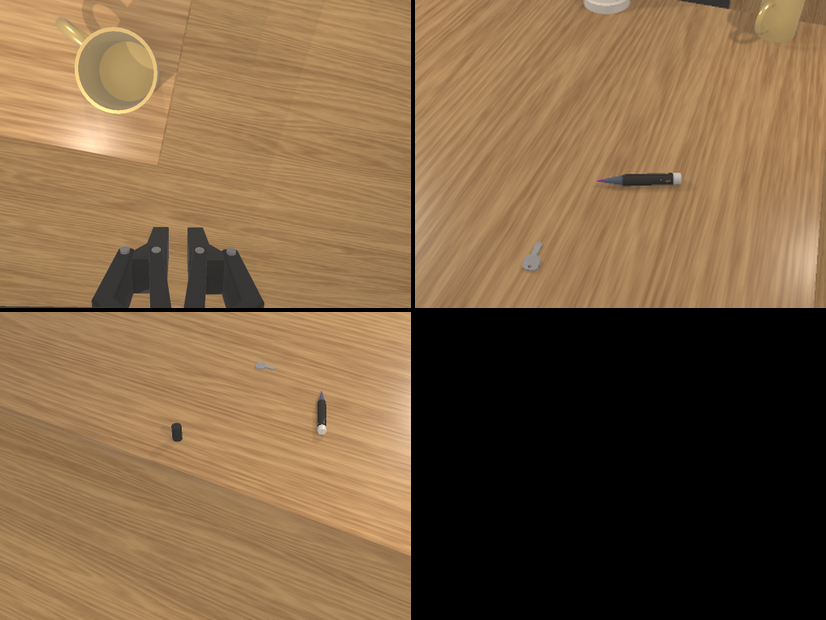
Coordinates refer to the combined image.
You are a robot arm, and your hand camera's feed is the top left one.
Input: In the picture from the camera on the wrist, what's the up/down difference between the mug at (112, 67) and the gripper's direction line? Answer in centimetres. Roughly is fine.
Output: up 10 cm
Input: What's the forward offset of the mug at (112, 67) from the fingertips along the tool axis? Answer in centimetres. Roughly is fine.
Output: ~18 cm
Input: What is the lateral distance, with direction, from the gripper tips to the mug at (112, 67)? Answer in centimetres. Roughly is fine.
Output: left 7 cm
